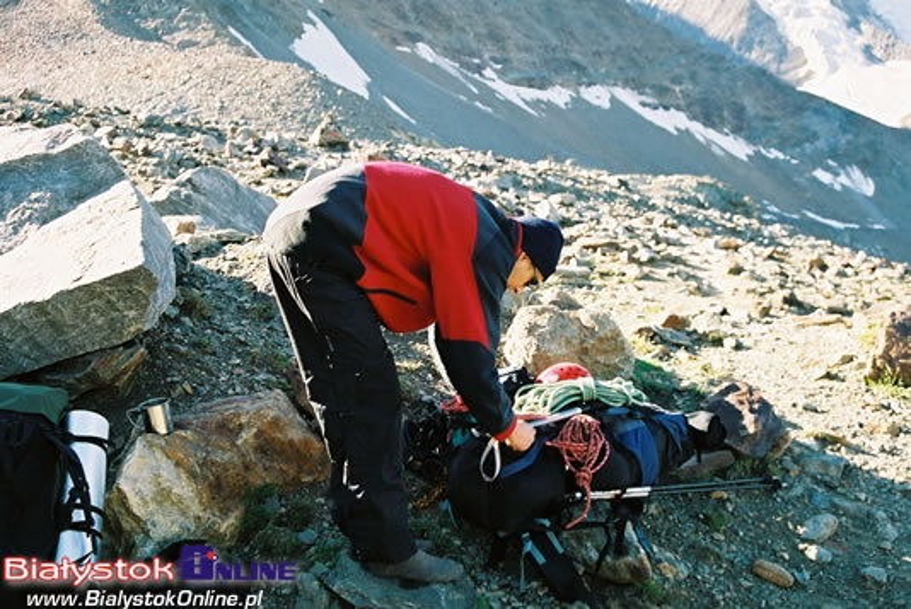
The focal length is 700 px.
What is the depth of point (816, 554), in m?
4.559
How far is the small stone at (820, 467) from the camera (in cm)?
537.1
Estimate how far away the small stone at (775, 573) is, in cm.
430.9
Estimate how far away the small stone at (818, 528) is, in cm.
476.2
